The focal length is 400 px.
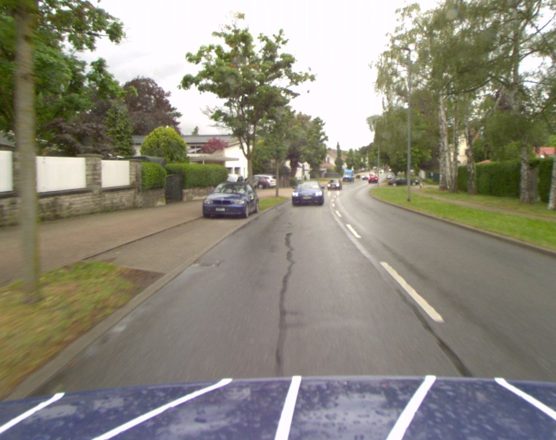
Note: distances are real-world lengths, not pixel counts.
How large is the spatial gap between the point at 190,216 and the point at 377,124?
2788 cm

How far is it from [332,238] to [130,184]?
34.9 ft

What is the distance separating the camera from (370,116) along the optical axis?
39944mm

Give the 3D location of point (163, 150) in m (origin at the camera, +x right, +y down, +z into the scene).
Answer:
(-8.80, -5.44, 30.76)

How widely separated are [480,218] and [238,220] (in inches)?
347

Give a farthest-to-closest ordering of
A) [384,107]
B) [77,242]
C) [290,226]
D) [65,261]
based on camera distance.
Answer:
[384,107]
[290,226]
[77,242]
[65,261]

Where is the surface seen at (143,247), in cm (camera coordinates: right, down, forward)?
(-316, 62, 967)

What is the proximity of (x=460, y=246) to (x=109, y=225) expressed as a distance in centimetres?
1017

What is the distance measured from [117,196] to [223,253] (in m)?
8.72

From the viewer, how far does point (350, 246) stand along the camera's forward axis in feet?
30.6

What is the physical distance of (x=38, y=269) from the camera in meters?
7.20

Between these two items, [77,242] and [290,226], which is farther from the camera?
[290,226]

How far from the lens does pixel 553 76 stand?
1863 cm

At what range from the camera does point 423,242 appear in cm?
979

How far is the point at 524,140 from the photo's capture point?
19237mm

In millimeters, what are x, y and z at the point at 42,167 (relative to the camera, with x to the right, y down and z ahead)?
(-6946, -1604, 12005)

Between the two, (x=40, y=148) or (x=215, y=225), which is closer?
(x=215, y=225)

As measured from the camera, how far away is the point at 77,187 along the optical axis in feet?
45.2

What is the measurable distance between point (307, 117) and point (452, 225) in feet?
177

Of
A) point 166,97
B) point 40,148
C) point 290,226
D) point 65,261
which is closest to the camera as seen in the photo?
point 65,261

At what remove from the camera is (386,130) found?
37.9 m

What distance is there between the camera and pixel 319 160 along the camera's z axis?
54798 mm
